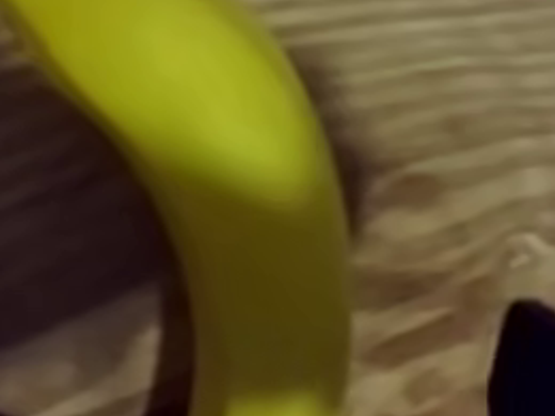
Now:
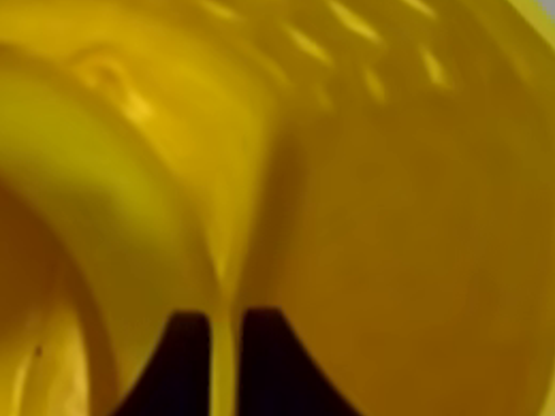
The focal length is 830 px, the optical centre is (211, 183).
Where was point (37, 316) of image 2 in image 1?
out of view
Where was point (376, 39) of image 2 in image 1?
out of view
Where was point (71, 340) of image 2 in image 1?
out of view
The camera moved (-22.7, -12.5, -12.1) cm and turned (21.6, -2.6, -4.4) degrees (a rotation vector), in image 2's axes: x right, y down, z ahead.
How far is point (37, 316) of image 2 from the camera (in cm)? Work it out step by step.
Match in image 1: out of view, so can't triangulate
Depth ≈ 23.2 cm
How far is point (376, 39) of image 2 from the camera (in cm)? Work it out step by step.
Match in image 1: out of view, so can't triangulate
Depth ≈ 18.9 cm
